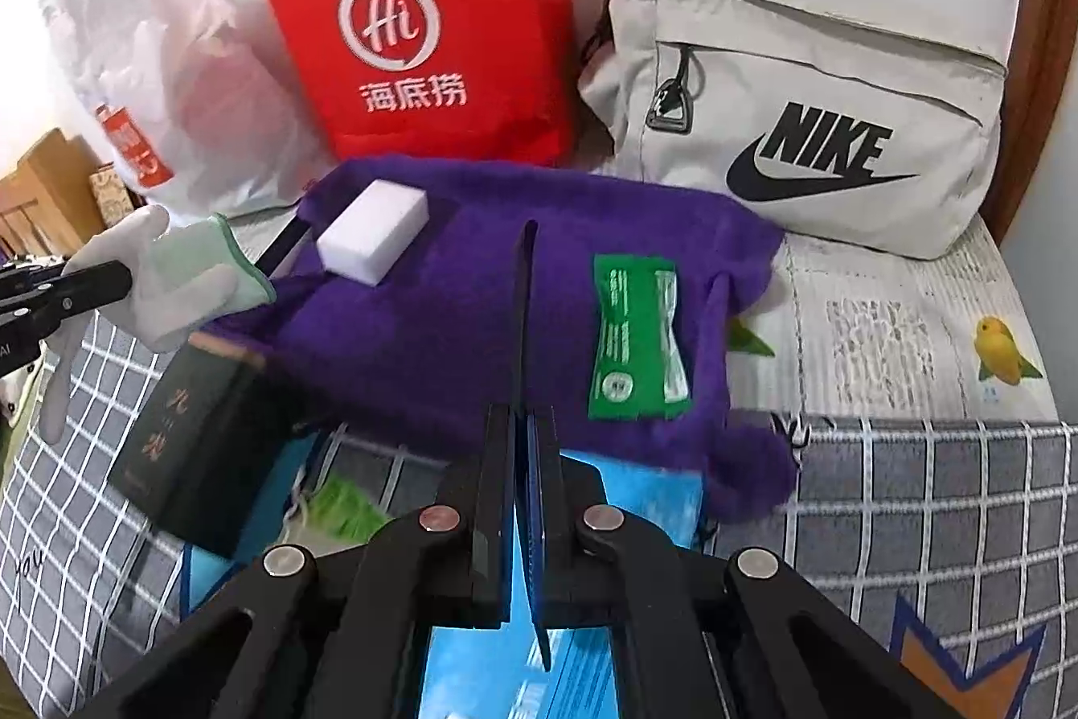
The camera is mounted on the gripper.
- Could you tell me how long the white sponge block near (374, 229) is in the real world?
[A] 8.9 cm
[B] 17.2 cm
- A
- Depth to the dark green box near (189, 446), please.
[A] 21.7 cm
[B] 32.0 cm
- A
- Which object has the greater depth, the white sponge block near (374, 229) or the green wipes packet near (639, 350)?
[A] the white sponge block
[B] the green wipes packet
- A
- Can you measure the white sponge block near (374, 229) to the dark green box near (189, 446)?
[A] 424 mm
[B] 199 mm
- B
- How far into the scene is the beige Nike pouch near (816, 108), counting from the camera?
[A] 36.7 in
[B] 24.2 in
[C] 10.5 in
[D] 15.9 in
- C
